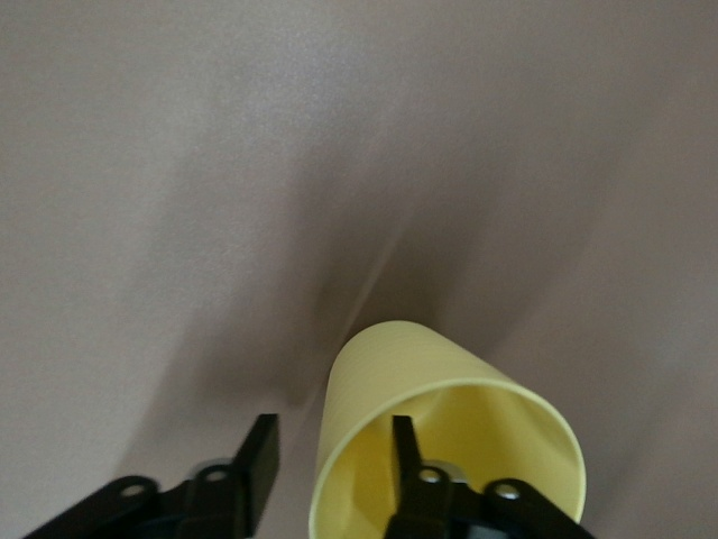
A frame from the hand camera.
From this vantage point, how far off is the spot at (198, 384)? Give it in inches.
about 7.8 in
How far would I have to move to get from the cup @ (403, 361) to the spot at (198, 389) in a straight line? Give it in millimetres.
about 104 mm
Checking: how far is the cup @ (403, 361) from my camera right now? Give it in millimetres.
about 150 mm
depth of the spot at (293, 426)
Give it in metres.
about 0.208 m
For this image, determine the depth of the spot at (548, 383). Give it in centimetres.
about 22.0 cm
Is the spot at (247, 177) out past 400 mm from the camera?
no
